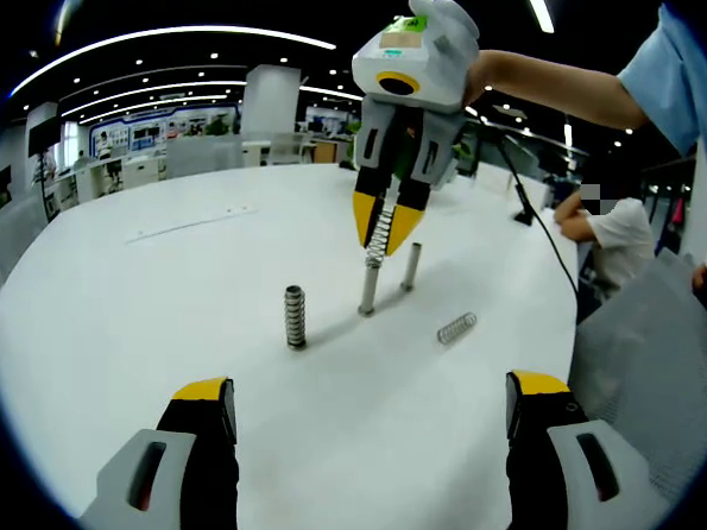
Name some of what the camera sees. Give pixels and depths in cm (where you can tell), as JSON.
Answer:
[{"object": "loose spring", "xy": [458, 328], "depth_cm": 23.4}, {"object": "seated person", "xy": [612, 228]}]

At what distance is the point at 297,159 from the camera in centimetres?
299.9

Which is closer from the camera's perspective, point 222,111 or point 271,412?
point 271,412

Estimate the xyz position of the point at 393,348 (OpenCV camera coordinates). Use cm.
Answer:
(3.6, 7.5, 21.6)

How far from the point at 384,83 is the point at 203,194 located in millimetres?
633

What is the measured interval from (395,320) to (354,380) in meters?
0.088

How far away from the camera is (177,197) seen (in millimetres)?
553

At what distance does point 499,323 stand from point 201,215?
21.65 inches

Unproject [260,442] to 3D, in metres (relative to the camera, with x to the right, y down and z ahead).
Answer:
(-0.061, 0.114, 0.125)

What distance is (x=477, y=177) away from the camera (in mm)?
1305

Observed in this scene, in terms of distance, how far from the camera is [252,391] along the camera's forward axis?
0.159 meters

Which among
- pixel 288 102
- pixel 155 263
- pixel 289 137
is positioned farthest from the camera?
pixel 288 102

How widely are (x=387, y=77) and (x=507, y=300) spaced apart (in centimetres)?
30.9

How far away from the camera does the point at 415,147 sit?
0.587 ft

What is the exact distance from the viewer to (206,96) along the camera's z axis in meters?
4.482

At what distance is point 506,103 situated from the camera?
4123 millimetres

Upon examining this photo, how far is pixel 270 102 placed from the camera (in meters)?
4.308

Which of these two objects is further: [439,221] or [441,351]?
[439,221]
